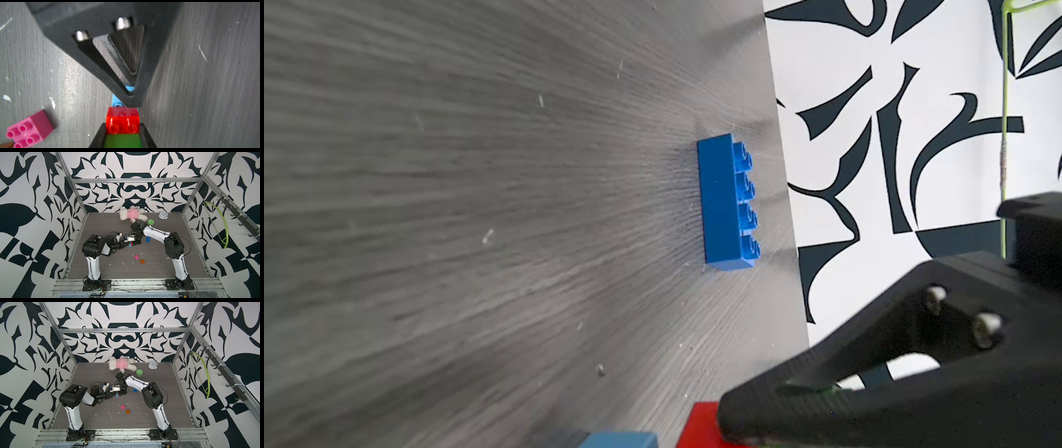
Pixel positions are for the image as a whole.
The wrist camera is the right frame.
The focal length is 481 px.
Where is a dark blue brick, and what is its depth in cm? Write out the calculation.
Position in the image: (725, 204)
Edges: (723, 135), (733, 269)
Size in the image = sqrt((733 - 723)^2 + (269 - 135)^2) = 134 px
Real size ≈ 6.5 cm
Distance from the camera = focal length * real size / size in the image = 481 * 6.5 / 134 = 23.3 cm
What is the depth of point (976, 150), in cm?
60.4
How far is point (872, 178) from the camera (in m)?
0.649
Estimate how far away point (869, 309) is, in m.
0.126
